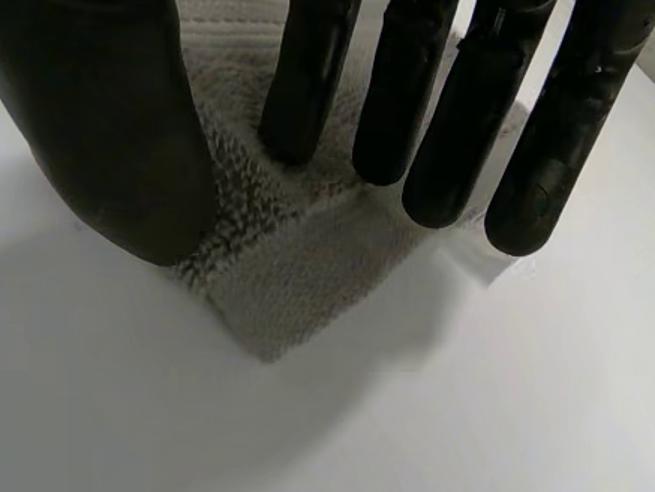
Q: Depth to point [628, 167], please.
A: About 35.1 centimetres.
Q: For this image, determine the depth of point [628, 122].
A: About 41.5 centimetres.
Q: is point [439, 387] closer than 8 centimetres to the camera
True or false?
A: False.
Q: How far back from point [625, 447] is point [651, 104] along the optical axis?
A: About 30.2 centimetres.
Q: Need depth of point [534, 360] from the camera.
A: About 18.5 centimetres.
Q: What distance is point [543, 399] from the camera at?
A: About 17.9 centimetres.
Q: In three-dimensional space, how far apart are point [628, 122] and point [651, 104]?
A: About 10.0 centimetres.
